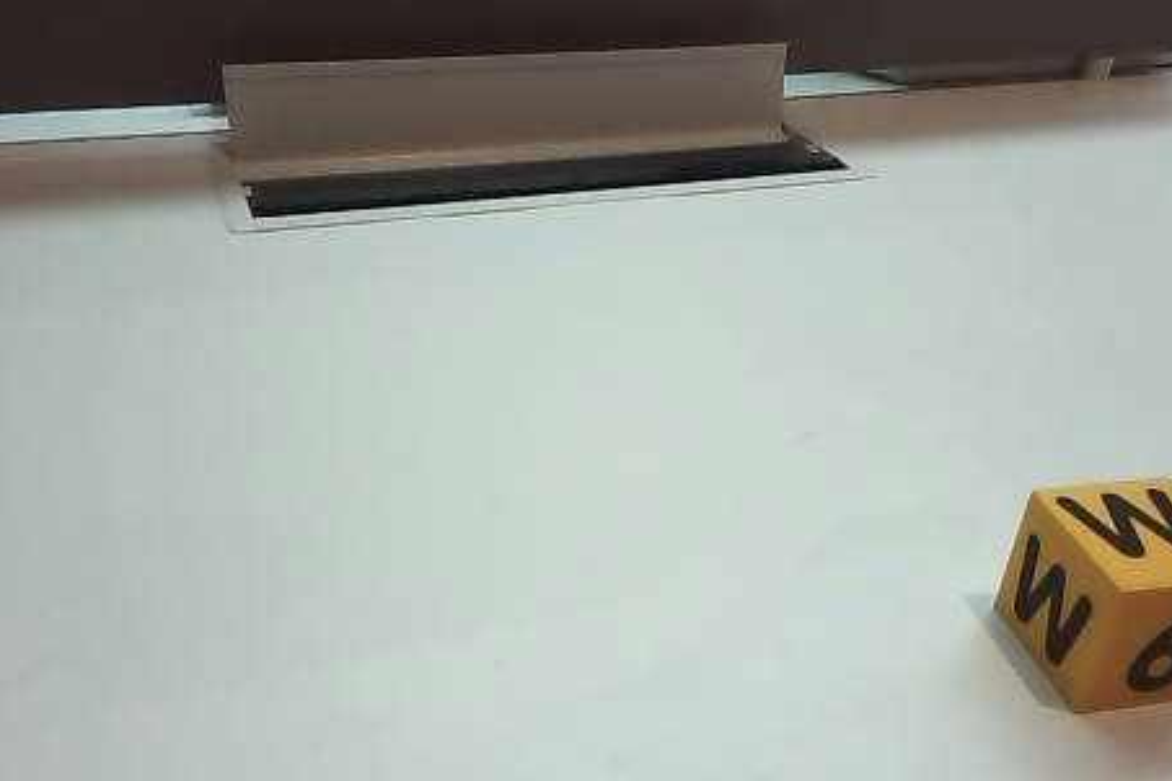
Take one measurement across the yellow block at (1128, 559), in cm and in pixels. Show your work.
True size ≈ 6.8 cm
Endpoints: (1123, 482), (1140, 703)
Size in pixels = √((1140 - 1123)² + (703 - 482)²) = 222 px
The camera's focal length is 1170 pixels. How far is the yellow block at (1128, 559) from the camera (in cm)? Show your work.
Distance = focal length · true size / size in pixels = 1170 · 6.8 / 222 = 35.8 cm
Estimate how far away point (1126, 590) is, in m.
0.333
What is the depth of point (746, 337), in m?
0.552
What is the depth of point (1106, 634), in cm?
34.3
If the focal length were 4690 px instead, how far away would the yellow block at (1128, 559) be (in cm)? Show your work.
Distance = focal length · true size / size in pixels = 4690 · 6.8 / 222 = 143.7 cm
